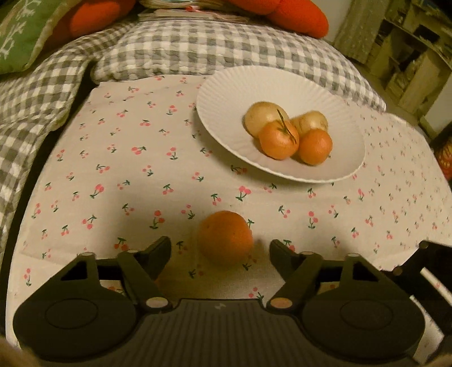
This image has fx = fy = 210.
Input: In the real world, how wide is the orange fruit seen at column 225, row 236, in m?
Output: 0.037 m
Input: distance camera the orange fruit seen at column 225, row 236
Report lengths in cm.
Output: 13.2 cm
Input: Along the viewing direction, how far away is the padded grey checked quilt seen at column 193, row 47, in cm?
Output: 28.1 cm
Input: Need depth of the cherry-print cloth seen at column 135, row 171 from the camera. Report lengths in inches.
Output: 8.3 in
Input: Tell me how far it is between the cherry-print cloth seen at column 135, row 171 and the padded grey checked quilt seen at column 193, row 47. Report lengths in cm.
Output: 23.0 cm
